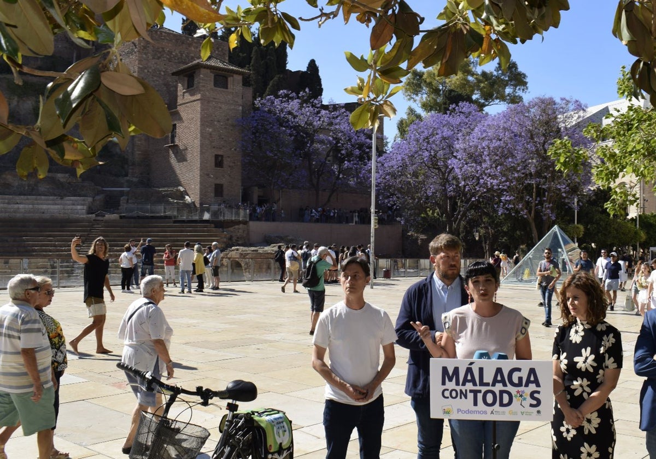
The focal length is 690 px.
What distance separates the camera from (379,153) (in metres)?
57.0

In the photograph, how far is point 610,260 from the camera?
1878cm

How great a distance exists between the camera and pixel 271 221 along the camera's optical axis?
47500mm

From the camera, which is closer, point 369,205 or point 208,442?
point 208,442

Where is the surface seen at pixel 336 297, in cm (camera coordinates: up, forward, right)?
(-213, 2164, 27)

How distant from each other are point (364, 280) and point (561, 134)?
3913cm

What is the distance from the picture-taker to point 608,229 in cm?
4416

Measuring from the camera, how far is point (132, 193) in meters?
49.0

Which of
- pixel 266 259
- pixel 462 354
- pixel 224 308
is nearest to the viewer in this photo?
pixel 462 354

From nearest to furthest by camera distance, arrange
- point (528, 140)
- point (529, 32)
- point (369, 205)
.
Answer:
point (529, 32), point (528, 140), point (369, 205)

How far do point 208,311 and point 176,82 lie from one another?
1664 inches

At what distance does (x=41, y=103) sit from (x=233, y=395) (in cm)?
259

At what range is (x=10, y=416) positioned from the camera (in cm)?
529

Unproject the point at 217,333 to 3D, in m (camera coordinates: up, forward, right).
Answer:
(-2.01, 13.34, -2.14)

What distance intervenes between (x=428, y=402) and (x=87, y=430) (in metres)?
3.73

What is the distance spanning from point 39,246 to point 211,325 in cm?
2423

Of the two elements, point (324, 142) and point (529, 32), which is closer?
point (529, 32)

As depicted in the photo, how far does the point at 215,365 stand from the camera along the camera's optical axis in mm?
9953

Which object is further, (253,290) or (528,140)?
(528,140)

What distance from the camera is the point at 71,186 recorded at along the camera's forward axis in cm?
4897

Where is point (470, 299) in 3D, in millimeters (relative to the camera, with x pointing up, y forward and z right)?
(-494, 4891, 1013)

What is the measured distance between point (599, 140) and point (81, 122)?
678 inches

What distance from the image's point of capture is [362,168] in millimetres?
52531
